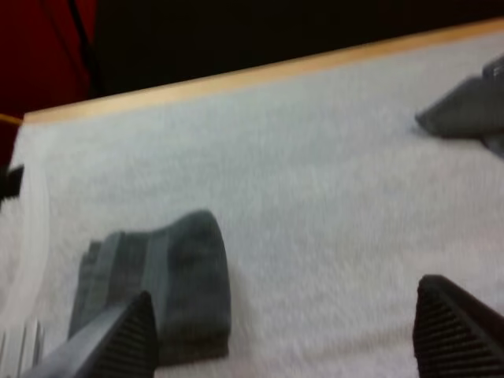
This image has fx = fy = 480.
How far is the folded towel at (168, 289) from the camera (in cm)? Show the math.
True size ≈ 14.7 cm
Opposite edges: (74, 302), (228, 282)
Apparent size = √((228 − 74)² + (302 − 282)²) = 155 px
Depth = focal length × true size / apparent size = 480 × 14.7 / 155 = 45.5 cm
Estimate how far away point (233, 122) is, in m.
0.698
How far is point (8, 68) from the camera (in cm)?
94.3
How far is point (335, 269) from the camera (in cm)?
48.6
